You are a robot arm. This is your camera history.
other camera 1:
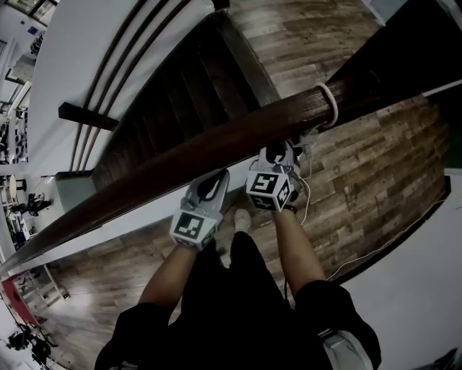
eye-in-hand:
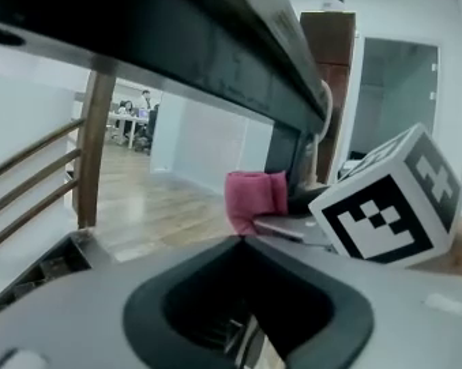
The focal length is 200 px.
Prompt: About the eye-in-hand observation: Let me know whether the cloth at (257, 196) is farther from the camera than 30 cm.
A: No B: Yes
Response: A: No

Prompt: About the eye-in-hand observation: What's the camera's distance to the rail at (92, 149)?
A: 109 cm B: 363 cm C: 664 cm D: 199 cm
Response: A: 109 cm

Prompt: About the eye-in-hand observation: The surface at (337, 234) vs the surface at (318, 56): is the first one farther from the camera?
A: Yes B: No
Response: B: No

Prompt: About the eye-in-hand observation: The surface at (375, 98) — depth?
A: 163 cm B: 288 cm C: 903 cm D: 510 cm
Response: A: 163 cm

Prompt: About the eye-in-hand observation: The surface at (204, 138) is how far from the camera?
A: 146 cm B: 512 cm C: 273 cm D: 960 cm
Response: C: 273 cm

